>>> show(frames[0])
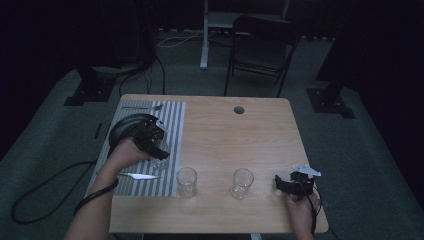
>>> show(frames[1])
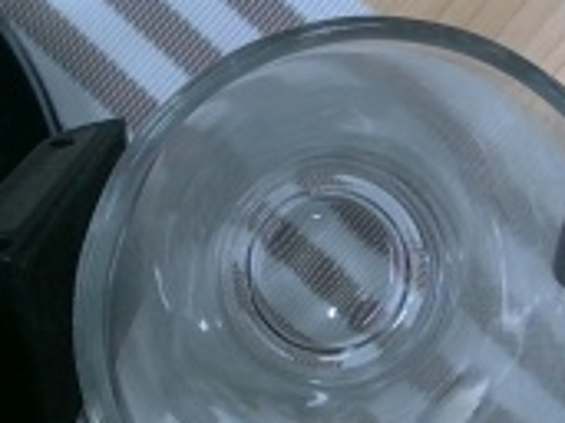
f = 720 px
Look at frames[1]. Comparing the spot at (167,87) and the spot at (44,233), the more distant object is the spot at (167,87).
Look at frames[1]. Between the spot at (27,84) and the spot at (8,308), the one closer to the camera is the spot at (8,308).
